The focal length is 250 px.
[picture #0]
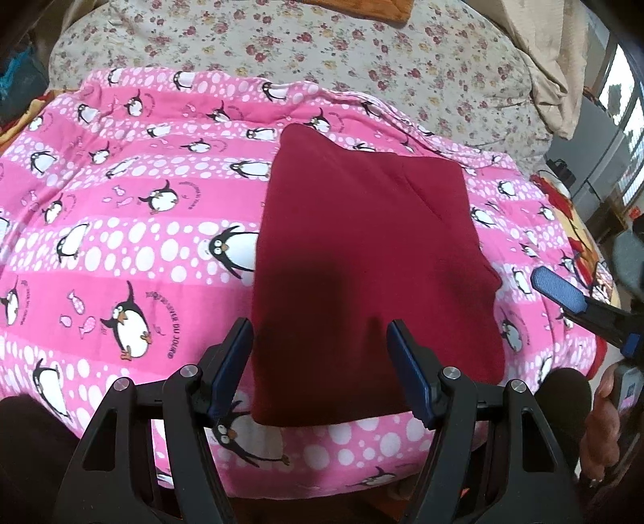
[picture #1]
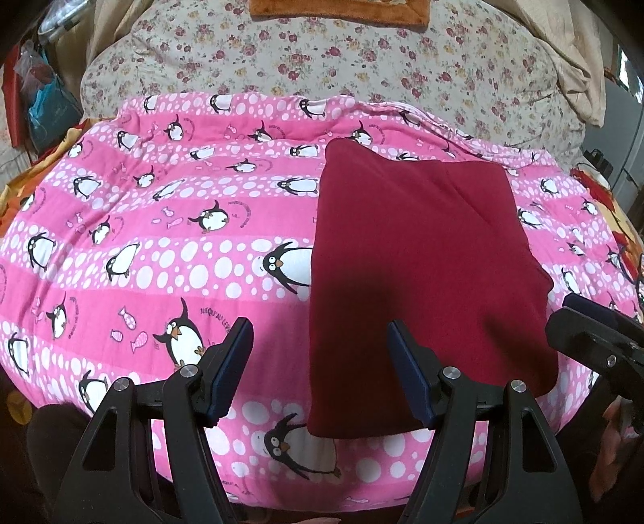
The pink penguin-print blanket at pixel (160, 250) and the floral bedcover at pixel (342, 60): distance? 48.5 centimetres.
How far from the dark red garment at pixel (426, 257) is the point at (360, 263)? 4.5 centimetres.
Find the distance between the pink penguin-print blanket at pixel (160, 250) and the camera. 21.6 centimetres.
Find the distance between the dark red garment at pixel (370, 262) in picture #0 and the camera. 15.5 centimetres.
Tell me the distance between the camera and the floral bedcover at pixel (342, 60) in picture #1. 38.3 centimetres.
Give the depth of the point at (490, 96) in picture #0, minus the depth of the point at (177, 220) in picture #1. 20.8 centimetres.
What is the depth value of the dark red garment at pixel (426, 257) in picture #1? 15.4 centimetres.
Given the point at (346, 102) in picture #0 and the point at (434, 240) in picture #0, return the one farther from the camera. The point at (346, 102) in picture #0.
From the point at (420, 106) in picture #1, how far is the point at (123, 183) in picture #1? 59.4 centimetres.
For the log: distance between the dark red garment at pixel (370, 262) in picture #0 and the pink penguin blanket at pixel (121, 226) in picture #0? 23.0 centimetres.
